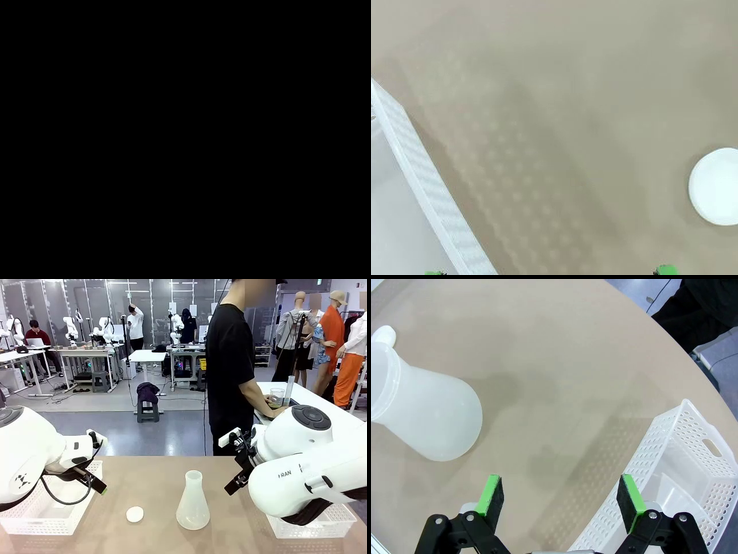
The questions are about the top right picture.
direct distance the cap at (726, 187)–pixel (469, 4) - 9.8 inches
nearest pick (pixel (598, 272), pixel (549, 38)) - pixel (598, 272)
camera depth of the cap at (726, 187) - 9.3 inches
